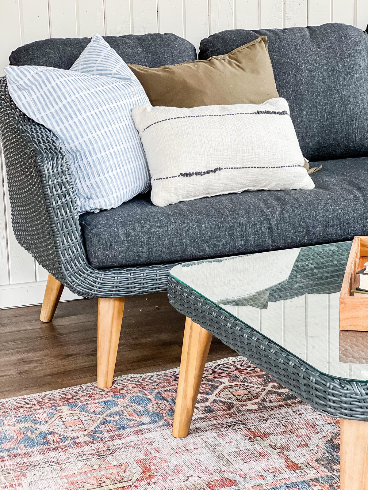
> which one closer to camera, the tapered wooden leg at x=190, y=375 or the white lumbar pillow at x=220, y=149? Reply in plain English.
That's the tapered wooden leg.
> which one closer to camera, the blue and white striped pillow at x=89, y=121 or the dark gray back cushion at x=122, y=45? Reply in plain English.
That's the blue and white striped pillow.
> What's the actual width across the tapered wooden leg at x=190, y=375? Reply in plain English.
About 0.05 m.
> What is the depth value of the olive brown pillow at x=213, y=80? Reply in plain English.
I'd estimate 2.65 m.
